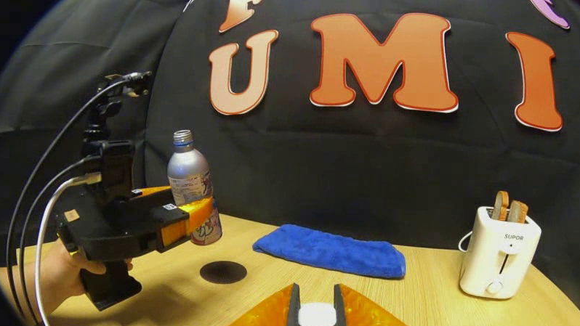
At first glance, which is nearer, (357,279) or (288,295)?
(288,295)

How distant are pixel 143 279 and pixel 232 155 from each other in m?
0.49

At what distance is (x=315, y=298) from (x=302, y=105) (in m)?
0.50

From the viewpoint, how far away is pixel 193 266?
0.40 metres

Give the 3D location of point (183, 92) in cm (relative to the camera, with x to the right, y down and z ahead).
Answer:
(-44.5, -33.9, 85.8)

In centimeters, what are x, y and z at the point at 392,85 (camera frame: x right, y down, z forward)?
(22.8, -20.9, 47.1)

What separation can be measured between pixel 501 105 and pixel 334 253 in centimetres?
52.7

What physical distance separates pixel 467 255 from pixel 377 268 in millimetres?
187

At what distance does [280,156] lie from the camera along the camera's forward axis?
63.8 cm

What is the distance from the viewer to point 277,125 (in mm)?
638

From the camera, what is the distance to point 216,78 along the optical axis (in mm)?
767

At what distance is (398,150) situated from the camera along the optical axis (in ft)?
1.58

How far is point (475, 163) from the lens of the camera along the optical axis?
385 mm

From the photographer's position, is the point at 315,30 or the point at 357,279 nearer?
the point at 357,279

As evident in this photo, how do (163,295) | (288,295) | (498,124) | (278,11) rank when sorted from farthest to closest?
(278,11) > (498,124) > (163,295) > (288,295)

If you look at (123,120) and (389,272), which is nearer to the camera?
(389,272)

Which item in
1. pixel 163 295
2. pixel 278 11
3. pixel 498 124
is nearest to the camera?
pixel 163 295

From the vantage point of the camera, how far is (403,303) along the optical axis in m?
0.27

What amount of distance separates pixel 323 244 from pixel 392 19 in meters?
0.67

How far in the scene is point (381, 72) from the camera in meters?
0.48

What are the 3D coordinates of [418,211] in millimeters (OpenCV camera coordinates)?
(296, 123, 469)

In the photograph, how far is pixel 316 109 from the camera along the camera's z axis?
0.58 meters

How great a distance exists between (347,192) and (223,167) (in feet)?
1.35
